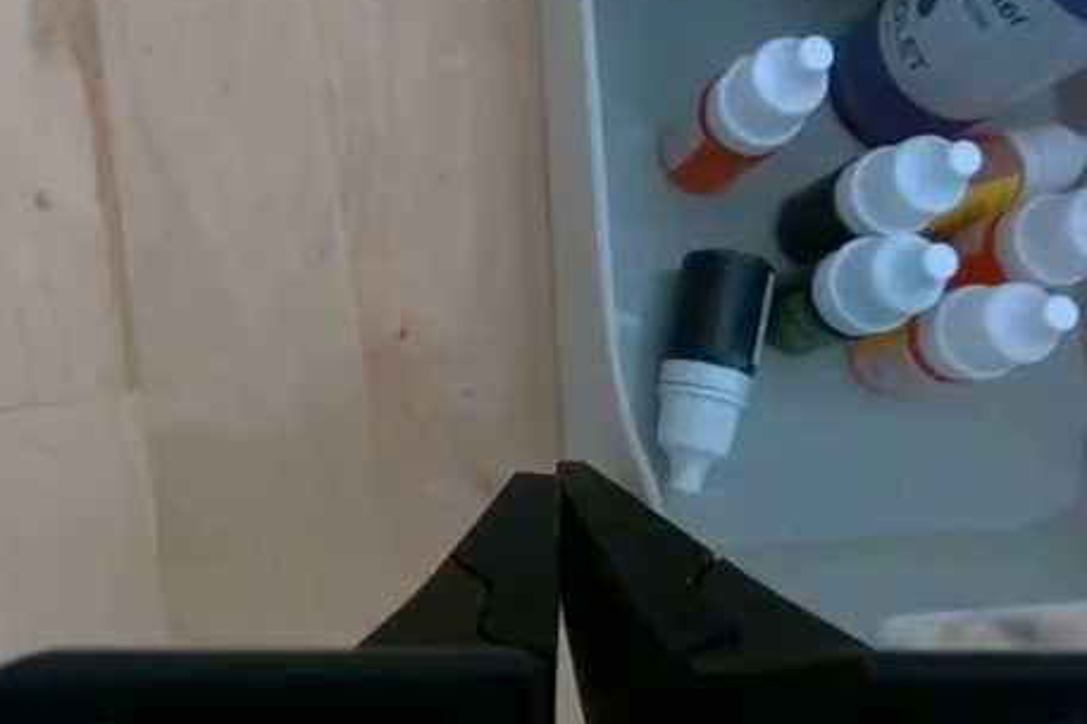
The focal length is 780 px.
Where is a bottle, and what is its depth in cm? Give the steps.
Position in the image: (759, 101)
Endpoints: (670, 174), (830, 47)
Apparent size = √((830 − 670)² + (174 − 47)²) = 204 px
Real size ≈ 3.9 cm
Depth = focal length × real size / apparent size = 780 × 3.9 / 204 = 14.9 cm
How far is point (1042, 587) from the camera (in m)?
0.188
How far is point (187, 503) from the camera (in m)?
0.159
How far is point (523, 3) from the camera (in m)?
0.176
